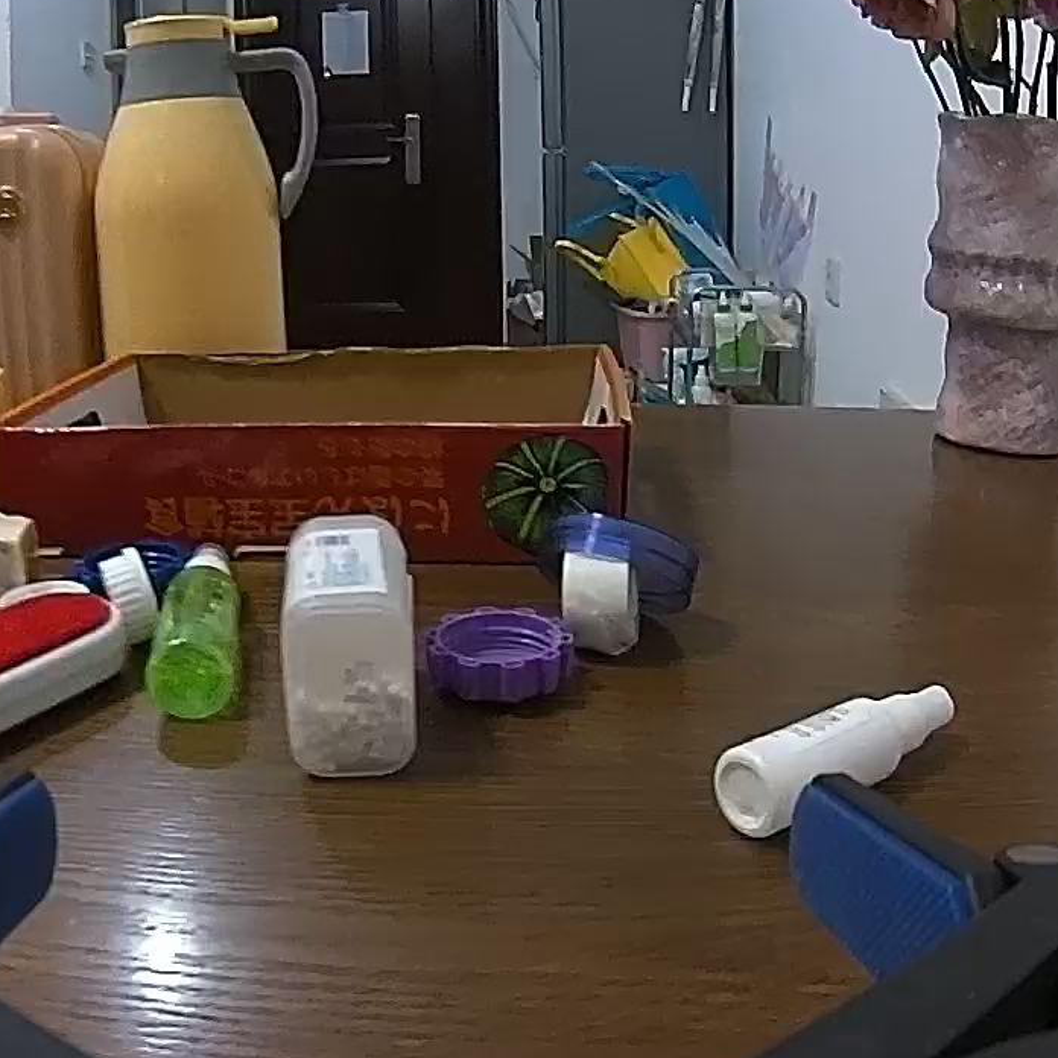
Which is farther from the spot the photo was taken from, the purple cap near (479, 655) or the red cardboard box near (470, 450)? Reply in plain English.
Of the purple cap near (479, 655) and the red cardboard box near (470, 450), the one with the larger depth is the red cardboard box.
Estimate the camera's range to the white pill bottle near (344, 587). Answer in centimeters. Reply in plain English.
The range from the camera to the white pill bottle near (344, 587) is 35.9cm.
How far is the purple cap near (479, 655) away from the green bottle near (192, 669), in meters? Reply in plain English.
The real-world distance between the purple cap near (479, 655) and the green bottle near (192, 669) is approximately 0.107m.
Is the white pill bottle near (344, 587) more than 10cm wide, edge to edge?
No
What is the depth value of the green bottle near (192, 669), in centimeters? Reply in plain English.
The green bottle near (192, 669) is at a depth of 40.2cm.
